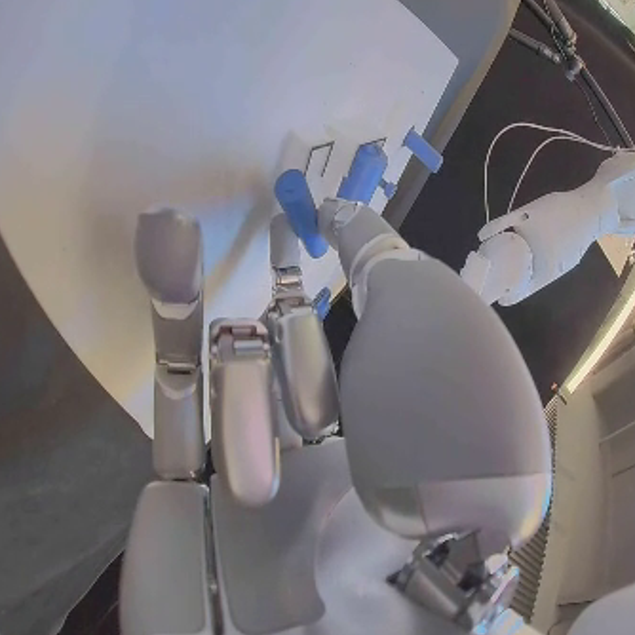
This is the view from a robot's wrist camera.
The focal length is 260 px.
Say the depth of the surface at 179,198. In mm, please. Tell me briefly.
Answer: Approximately 79mm.
The surface at 417,122 — depth in mm? Tell me briefly.
Answer: I'd estimate 232mm.
Is the gap between the camera and the surface at 236,251 smaller than 200mm? Write 1 for yes and 0 for no.
Answer: 1
In this picture, how far from the camera is the surface at 354,154 in mm? Tell me briefly.
Answer: Roughly 132mm.
